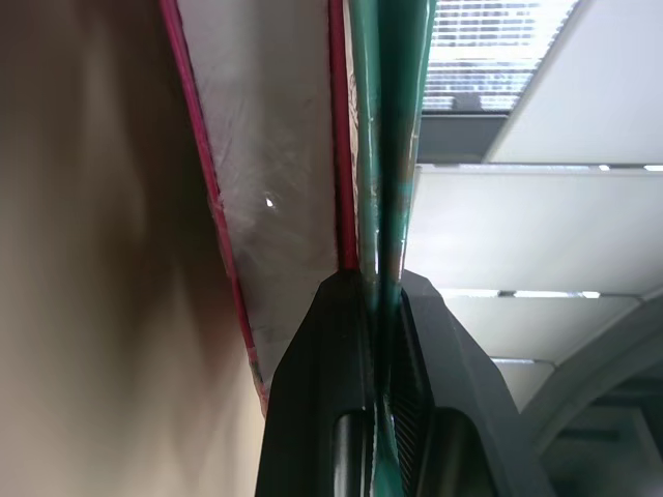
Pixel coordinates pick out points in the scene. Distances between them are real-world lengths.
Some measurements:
### Please give distance of the point at x=381, y=271 from the point at x=396, y=389.
2.1 centimeters

### How far off is the point at x=301, y=345 from the point at x=206, y=116?
5.0 centimeters

### Estimate how far from the lens the point at x=319, y=142 is.
8.3 centimeters

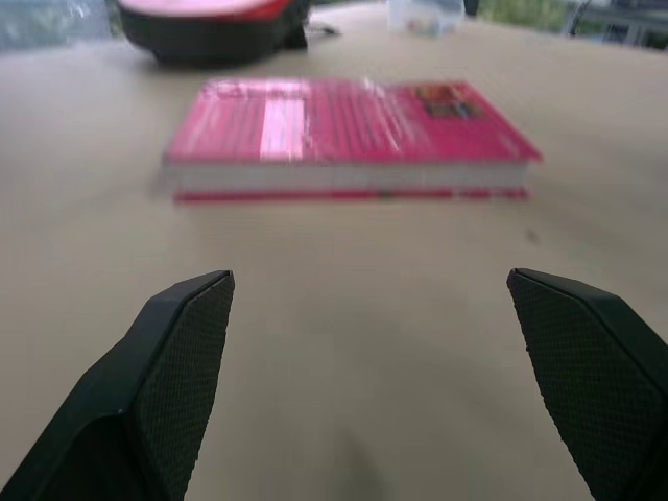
### Please give distance of the point at x=392, y=105 from the point at x=383, y=171.
8.9 centimeters

### How far off is the point at x=356, y=87 from the point at x=572, y=321?
29.0 centimeters

### Estimate how far from the lens the point at x=356, y=87 is.
32.7 centimeters

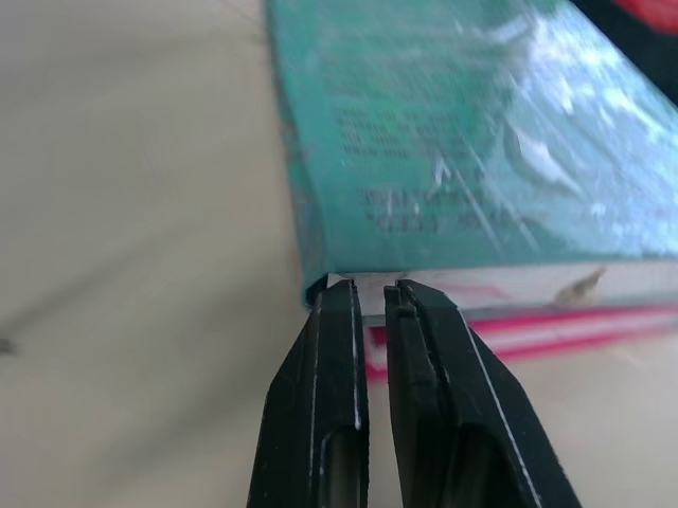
### Please give distance of the point at x=394, y=62 from the point at x=324, y=304.
12.1 centimeters

### How far off is the point at x=450, y=216 from the point at x=564, y=305?
4.9 centimeters

### Estimate how far from the lens the point at x=528, y=247 is.
11.8 centimeters

